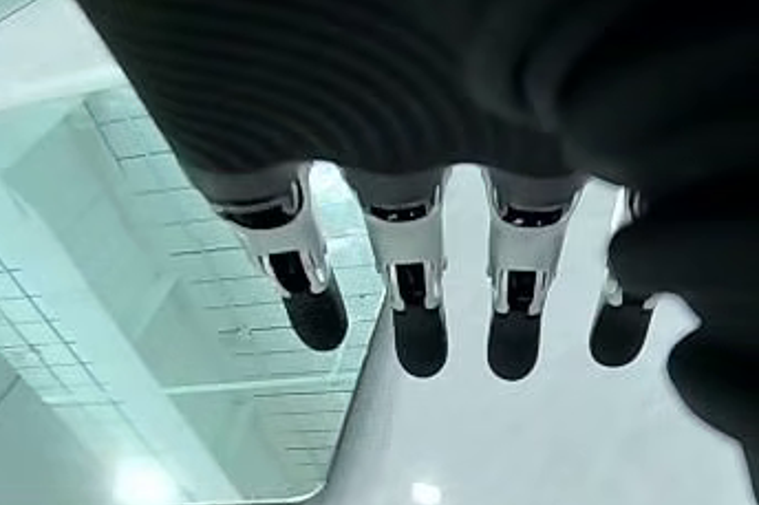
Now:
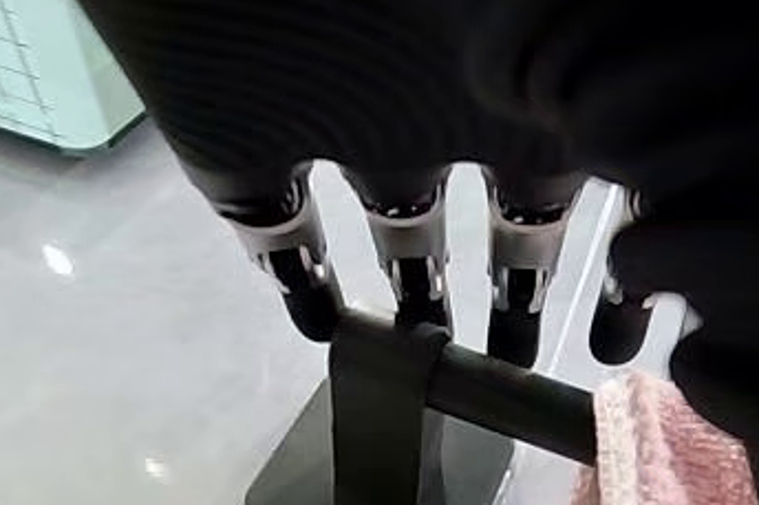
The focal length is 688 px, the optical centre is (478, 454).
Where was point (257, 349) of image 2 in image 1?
out of view
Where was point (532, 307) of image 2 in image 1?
on the gripper
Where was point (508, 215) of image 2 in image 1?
on the gripper
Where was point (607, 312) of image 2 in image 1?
on the gripper
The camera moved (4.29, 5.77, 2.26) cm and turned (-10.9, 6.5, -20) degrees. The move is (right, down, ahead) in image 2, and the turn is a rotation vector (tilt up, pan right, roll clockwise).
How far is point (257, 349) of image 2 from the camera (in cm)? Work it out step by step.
Match in image 1: out of view, so can't triangulate
Depth ≈ 27.2 cm
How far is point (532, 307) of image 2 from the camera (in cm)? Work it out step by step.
Match in image 1: it moves with the camera, so can't triangulate
Depth ≈ 18.0 cm
